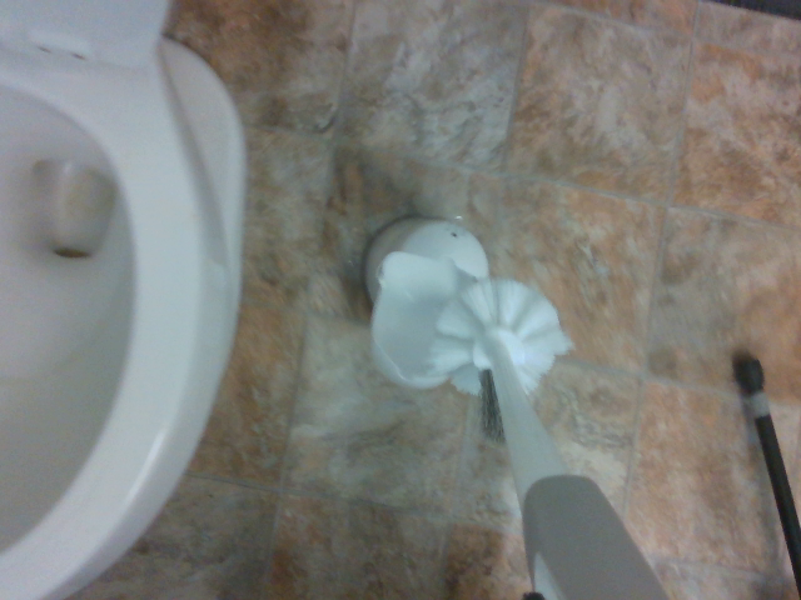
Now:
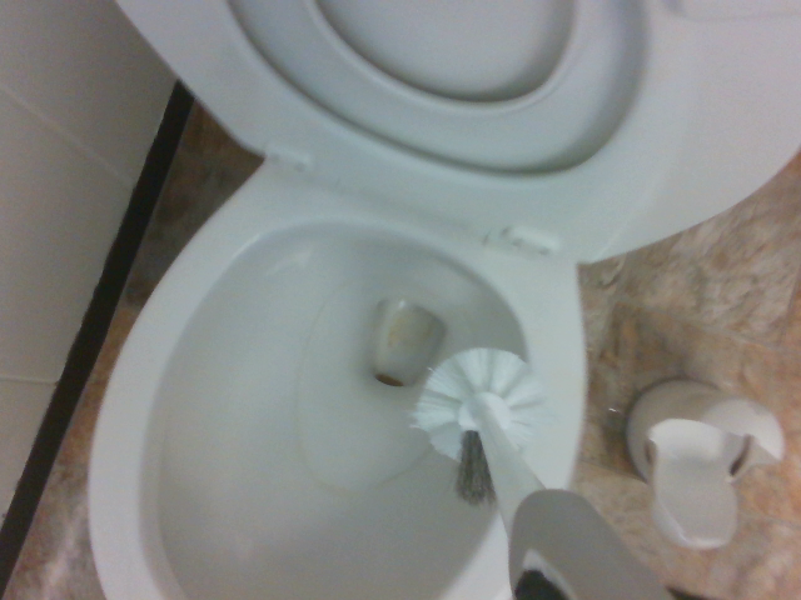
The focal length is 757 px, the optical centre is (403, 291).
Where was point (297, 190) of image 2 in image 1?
out of view
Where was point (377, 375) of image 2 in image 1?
[57, 249]
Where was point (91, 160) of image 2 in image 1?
out of view
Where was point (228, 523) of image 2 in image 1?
out of view
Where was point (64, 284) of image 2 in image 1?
out of view
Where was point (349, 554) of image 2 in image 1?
[9, 441]
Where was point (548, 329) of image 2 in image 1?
[147, 154]
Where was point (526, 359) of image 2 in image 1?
[128, 192]
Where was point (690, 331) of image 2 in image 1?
[414, 167]
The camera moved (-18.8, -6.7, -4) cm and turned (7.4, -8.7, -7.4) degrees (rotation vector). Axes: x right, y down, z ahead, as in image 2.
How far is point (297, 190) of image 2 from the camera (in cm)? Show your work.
Same point in image 1: out of view, so can't triangulate
Estimated depth ~ 58.2 cm
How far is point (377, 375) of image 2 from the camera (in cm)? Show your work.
Same point in image 1: (57, 249)
Lens distortion: small
Without the rotation = (57, 249) rotated by (-7.4, 8.7, 7.4) degrees = (190, 312)
Disparity in x = 190 - 377 = -187 px
Pixels from centre = 190 - 403 = -213 px
Depth = (focal length * move right - pixels from centre * move ahead) / disparity = (757 * (-18.8) - (-213) * (-4)) / (-187) = (-14231.6 - 852) / (-187) = -15083.6 / (-187) = 80.7 cm
